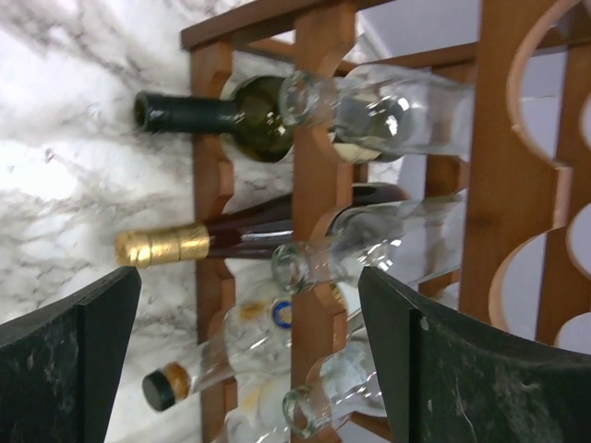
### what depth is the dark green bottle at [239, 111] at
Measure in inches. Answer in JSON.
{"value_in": 12.3}

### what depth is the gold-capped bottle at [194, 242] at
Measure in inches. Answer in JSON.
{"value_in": 11.4}

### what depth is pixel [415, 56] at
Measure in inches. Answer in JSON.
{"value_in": 16.1}

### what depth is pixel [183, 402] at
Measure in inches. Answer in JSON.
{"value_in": 14.1}

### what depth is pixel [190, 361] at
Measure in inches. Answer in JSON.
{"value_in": 12.0}

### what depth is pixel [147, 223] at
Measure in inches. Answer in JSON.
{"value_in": 12.3}

